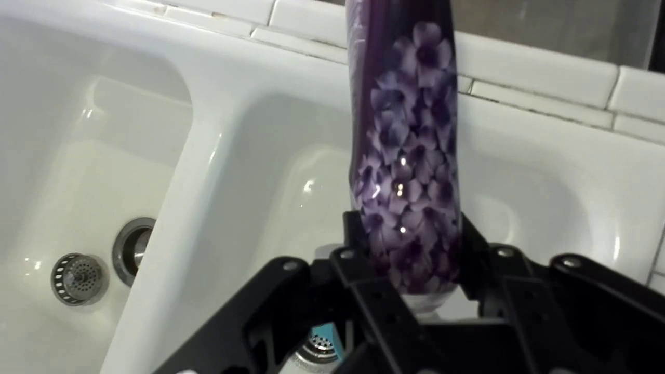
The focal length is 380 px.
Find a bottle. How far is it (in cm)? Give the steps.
Position in the image: (407, 130)
Edge pixels: (351, 157), (456, 154)
Apparent size = √((456 − 351)² + (157 − 154)²) = 105 px
Actual size ≈ 4.0 cm
Distance = focal length × actual size ÷ apparent size = 380 × 4.0 ÷ 105 = 14.5 cm
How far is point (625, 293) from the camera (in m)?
0.10
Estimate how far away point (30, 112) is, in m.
0.61
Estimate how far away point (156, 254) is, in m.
0.42
